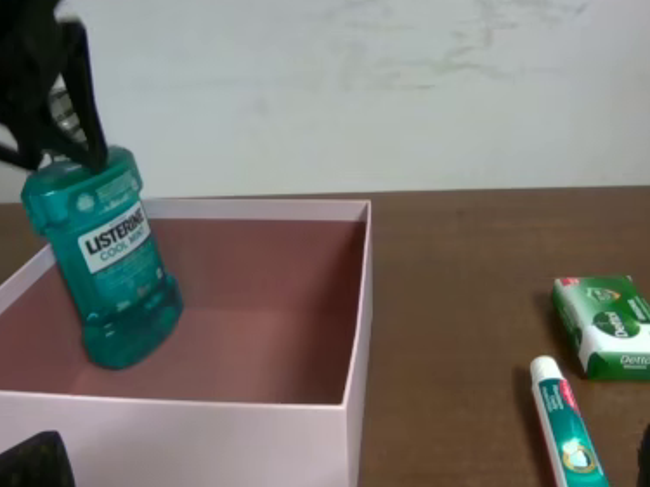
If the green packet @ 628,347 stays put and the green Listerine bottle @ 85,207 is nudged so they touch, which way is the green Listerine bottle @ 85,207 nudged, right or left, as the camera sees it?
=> right
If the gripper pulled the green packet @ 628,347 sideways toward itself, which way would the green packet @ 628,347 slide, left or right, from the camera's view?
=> left
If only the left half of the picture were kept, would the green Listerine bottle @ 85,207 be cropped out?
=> no
